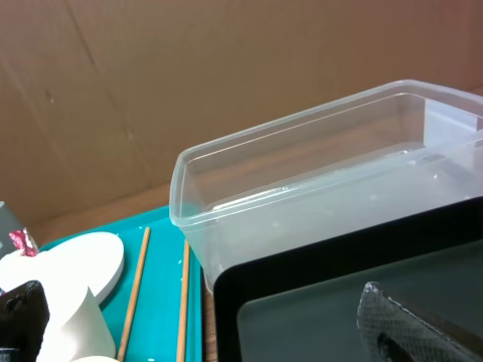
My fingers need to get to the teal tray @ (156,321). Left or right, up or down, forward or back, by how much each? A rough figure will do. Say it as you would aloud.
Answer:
Left by five centimetres, down by twenty centimetres and forward by seventeen centimetres
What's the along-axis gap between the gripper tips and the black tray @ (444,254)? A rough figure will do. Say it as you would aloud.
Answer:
Seventeen centimetres
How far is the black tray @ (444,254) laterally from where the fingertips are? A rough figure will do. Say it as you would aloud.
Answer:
Right by twenty-two centimetres
